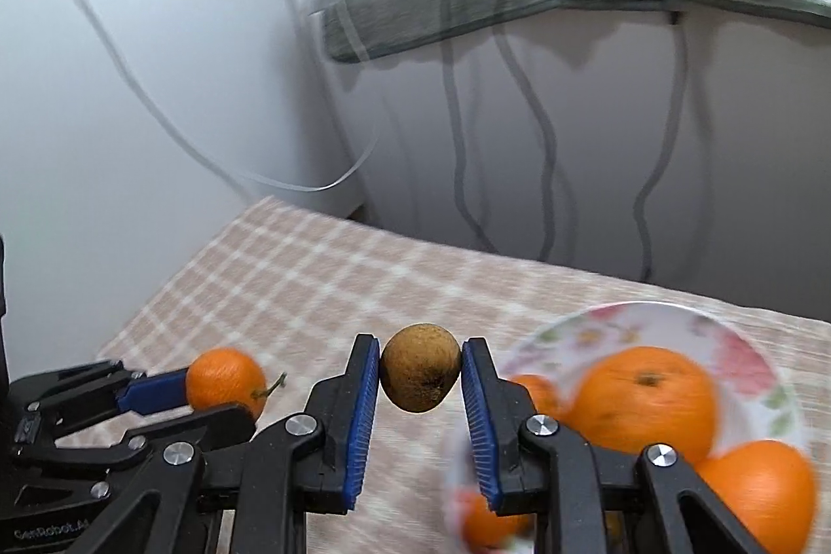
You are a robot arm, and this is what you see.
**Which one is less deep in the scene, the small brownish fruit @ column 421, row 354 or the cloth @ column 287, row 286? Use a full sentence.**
Between the small brownish fruit @ column 421, row 354 and the cloth @ column 287, row 286, the one that comes first in depth is the small brownish fruit.

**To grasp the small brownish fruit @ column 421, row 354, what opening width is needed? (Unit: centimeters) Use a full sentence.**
Measured across, the small brownish fruit @ column 421, row 354 comes to 2.3 centimeters.

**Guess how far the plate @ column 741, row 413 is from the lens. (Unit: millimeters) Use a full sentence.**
The camera is separated from the plate @ column 741, row 413 by 139 millimeters.

